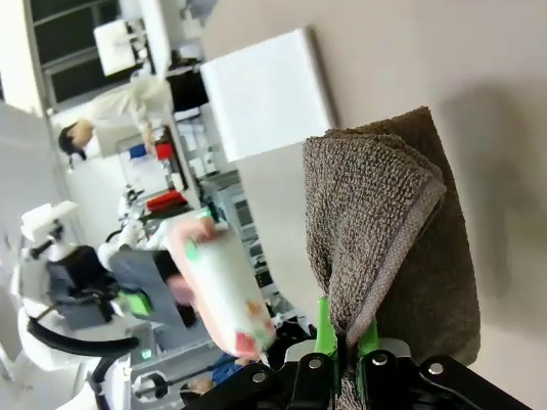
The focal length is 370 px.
farther one between the surface at (108, 51) and the surface at (499, 142): the surface at (108, 51)
the surface at (367, 184) depth from viewpoint: 11.8 cm
straight-line distance the surface at (372, 86) to the surface at (529, 76): 13.8 cm
the surface at (372, 86) depth value: 27.0 cm
depth of the surface at (529, 76): 14.4 cm
camera range to the surface at (363, 379): 9.5 cm
the surface at (199, 193) depth value: 213.3 cm
